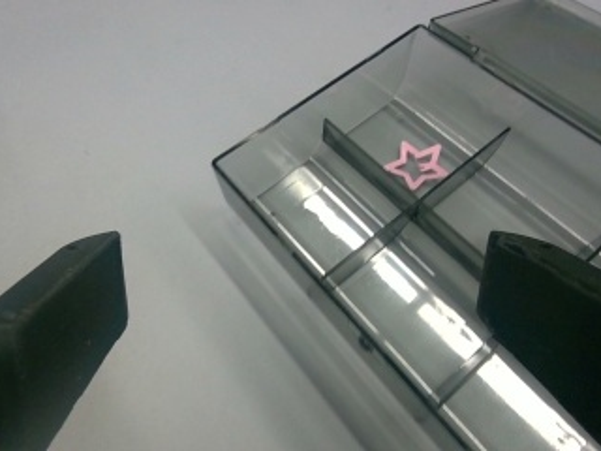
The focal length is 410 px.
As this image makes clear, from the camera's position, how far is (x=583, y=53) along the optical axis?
24.4cm

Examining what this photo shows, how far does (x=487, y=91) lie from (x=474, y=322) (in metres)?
0.11

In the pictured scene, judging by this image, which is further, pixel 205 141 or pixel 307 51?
pixel 307 51

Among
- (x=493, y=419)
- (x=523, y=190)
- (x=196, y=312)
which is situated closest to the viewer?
(x=493, y=419)

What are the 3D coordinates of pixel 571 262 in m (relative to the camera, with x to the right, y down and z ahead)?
(0.052, 0.007, 0.083)

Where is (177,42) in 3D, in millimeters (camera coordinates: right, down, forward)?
(-81, -121, 261)

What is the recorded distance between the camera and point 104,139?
8.93 inches

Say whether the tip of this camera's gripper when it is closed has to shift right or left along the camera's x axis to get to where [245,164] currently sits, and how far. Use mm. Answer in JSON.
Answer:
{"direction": "left", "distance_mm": 24}

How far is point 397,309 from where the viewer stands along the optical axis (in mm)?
178

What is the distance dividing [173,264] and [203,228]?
0.075ft

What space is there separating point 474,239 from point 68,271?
0.17 meters

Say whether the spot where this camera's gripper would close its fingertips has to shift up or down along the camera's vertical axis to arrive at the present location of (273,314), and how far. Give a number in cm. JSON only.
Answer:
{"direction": "down", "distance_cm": 3.3}

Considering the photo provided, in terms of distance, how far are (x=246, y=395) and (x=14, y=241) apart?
145 mm

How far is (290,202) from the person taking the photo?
204mm

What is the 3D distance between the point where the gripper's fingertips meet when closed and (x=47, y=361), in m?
0.07

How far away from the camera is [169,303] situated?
0.603ft

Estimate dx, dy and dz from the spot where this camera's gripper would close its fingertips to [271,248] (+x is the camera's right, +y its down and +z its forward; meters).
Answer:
(-0.012, 0.004, 0.067)

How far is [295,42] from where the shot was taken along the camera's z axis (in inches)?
10.15

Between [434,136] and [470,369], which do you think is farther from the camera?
[434,136]

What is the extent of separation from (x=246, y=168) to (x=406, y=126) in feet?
0.31

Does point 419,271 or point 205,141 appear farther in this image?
point 205,141

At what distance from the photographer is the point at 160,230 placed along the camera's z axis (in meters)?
0.20

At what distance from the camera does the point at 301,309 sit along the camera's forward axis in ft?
0.60

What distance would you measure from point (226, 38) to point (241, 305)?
17.7 centimetres

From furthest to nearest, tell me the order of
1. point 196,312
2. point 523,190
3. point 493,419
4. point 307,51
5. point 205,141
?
point 307,51, point 205,141, point 523,190, point 196,312, point 493,419

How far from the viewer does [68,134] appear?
22.9 cm

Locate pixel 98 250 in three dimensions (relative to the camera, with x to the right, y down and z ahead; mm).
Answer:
(-41, 5, 79)
